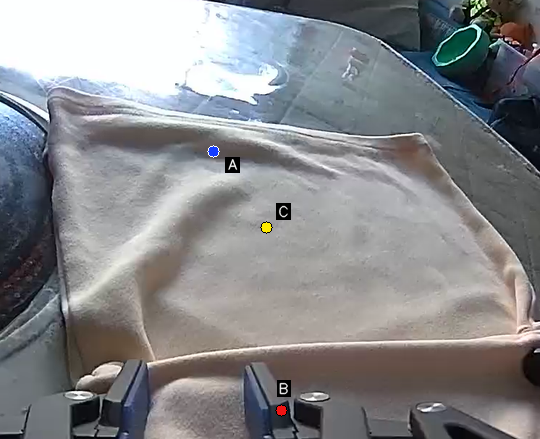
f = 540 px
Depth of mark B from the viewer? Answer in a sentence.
Mark B sits 111 millimeters from the camera.
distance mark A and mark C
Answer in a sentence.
The 3D distance between mark A and mark C comes to 64 millimeters.
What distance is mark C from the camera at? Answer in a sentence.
From the viewpoint of this photo, mark C is 272 millimeters away.
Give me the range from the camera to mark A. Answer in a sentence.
Looking through the camera, mark A is about 308 millimeters away.
